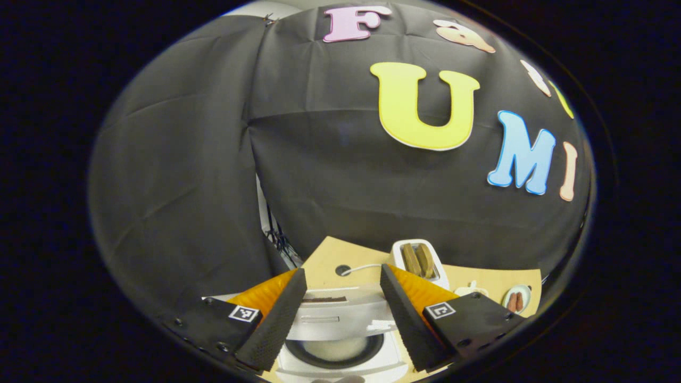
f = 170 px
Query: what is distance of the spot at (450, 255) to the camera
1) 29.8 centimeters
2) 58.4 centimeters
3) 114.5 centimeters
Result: 2
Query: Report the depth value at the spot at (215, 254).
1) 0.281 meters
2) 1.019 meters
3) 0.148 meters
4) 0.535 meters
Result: 4
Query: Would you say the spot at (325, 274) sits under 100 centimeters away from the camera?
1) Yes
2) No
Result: 1
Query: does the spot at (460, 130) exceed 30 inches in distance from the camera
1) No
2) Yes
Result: 1
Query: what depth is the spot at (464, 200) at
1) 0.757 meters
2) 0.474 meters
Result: 2
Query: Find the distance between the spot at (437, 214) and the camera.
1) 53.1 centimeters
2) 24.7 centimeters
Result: 1
